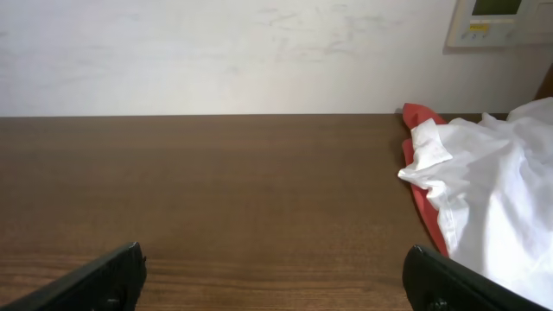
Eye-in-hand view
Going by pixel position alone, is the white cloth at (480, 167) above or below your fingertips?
In the photo, the white cloth at (480, 167) is above the fingertips.

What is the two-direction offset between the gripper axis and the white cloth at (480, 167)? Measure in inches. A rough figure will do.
Shift 10 inches right and 3 inches down.

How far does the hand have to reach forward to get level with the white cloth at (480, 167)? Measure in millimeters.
Approx. 239 millimeters.

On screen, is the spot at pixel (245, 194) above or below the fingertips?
The spot at pixel (245, 194) appears above the fingertips in the frame.

